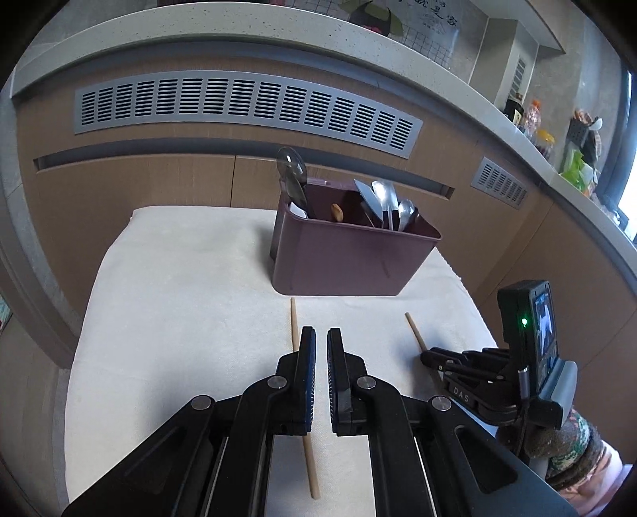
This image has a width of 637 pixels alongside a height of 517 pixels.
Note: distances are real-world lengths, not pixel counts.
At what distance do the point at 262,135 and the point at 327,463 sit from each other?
1.324 ft

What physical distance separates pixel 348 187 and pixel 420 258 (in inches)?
4.81

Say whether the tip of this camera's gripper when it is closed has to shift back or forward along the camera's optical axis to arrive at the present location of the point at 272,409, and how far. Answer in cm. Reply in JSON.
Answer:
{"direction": "back", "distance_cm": 6.3}

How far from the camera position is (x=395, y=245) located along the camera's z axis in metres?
0.251

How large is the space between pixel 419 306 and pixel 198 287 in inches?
11.26

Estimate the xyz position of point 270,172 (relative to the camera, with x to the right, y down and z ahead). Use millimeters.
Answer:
(-79, -154, 365)

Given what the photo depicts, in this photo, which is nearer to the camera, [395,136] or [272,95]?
[272,95]

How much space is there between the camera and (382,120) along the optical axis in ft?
1.099

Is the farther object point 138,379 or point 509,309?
point 138,379

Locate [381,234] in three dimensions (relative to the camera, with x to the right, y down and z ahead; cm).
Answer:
(6.1, -3.4, 23.4)

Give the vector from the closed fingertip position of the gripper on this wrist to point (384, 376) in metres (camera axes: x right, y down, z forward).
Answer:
(0.068, 0.077, 0.099)

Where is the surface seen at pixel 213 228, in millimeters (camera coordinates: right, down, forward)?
(-155, -60, 329)

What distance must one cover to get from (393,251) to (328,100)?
242 mm

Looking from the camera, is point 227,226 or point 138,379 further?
point 227,226

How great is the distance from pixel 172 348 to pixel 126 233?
20.8cm

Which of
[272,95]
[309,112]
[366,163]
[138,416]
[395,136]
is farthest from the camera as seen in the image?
[366,163]

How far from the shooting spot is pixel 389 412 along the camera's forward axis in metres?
0.060

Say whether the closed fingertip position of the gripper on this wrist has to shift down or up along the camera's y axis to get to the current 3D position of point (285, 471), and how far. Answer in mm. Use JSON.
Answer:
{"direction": "down", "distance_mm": 124}

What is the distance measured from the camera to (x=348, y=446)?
0.169 meters

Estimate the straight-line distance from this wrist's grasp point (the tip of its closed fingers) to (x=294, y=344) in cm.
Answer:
11.2

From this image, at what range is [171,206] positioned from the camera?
0.341 meters

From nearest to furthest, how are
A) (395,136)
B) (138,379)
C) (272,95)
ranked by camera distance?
(138,379) < (272,95) < (395,136)

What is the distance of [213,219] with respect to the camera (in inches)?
13.55

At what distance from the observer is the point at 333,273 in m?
0.264

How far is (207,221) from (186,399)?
0.259 metres

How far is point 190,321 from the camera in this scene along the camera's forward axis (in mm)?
217

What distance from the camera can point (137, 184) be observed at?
1.000 feet
